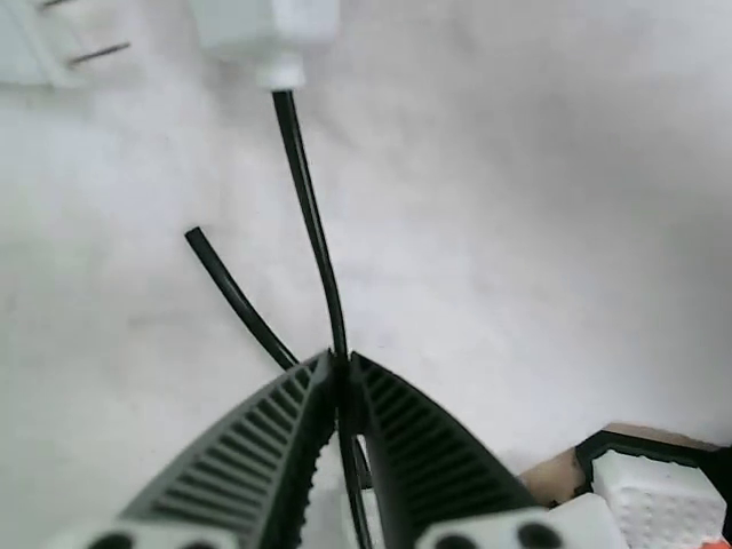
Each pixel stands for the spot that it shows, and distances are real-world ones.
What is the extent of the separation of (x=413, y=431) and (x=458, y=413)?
110mm

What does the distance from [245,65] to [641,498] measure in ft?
0.650

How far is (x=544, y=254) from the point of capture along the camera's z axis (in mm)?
172

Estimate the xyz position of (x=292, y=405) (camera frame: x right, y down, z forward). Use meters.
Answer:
(-0.015, 0.027, 0.105)

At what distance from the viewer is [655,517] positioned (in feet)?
0.628

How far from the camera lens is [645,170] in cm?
16.1

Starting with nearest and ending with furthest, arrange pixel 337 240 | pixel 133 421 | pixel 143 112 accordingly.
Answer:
pixel 143 112, pixel 337 240, pixel 133 421

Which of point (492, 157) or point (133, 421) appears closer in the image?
point (492, 157)

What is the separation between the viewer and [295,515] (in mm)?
92

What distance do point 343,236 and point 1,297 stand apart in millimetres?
115

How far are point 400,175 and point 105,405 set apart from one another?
0.139 meters

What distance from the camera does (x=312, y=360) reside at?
0.120 m

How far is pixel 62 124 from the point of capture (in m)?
0.145

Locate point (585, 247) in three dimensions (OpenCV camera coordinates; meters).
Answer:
(0.073, -0.009, 0.172)

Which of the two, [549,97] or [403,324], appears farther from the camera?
[403,324]

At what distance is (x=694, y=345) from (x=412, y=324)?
0.107m

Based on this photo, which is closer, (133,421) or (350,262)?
(350,262)

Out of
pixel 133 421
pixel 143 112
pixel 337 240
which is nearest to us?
pixel 143 112

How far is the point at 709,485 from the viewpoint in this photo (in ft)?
0.641

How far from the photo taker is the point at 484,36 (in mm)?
140

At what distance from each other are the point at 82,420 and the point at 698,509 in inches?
9.18

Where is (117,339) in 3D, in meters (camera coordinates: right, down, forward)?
(-0.087, 0.023, 0.180)

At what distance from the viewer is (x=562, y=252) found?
0.172m
